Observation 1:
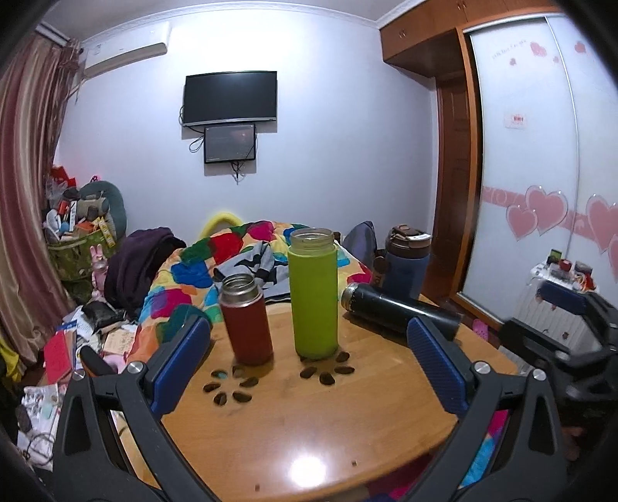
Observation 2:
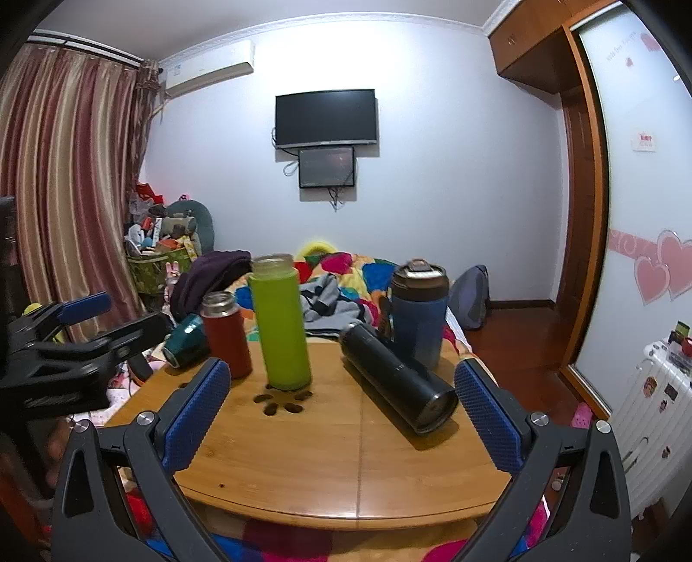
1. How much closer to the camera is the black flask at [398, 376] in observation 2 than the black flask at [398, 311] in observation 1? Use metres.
0.06 meters
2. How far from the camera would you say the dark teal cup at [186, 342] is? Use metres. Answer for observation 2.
roughly 0.40 meters
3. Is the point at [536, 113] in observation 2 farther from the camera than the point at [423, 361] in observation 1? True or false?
true
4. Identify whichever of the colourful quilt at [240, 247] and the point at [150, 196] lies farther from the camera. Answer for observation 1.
the point at [150, 196]
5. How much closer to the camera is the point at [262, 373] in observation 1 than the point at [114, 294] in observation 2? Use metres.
1.17 meters
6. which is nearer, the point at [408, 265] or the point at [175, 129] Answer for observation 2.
the point at [408, 265]
